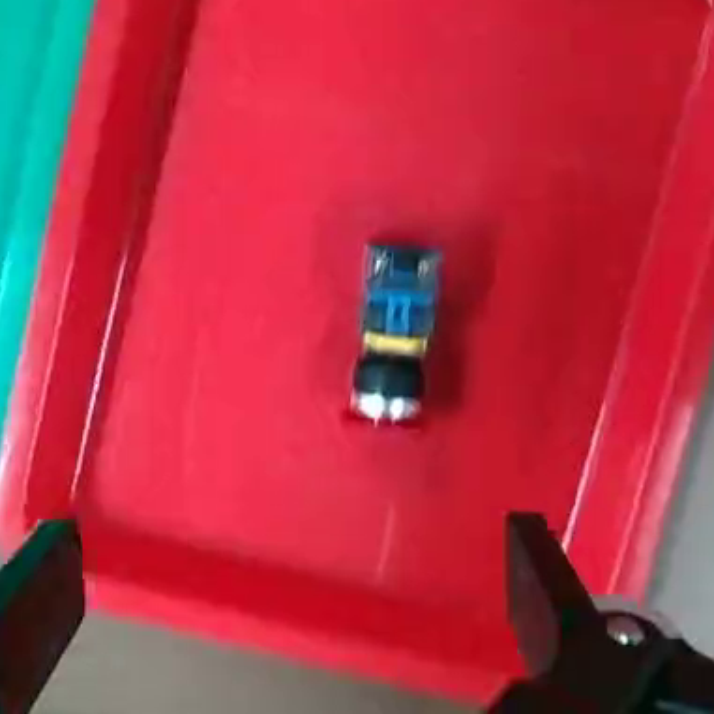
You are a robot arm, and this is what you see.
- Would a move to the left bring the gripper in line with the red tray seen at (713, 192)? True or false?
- false
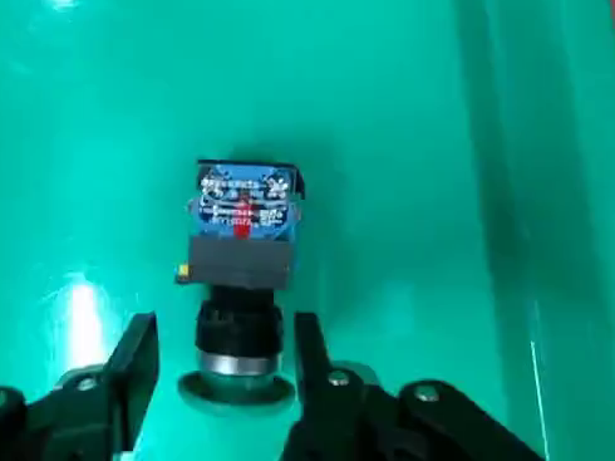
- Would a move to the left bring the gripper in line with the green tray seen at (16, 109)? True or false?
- true
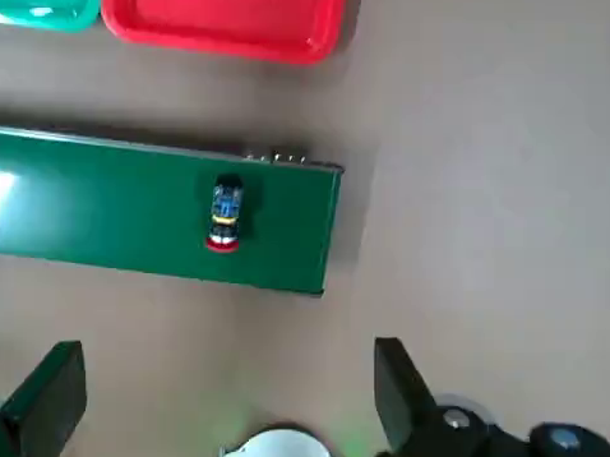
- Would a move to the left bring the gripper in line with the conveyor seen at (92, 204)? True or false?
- true
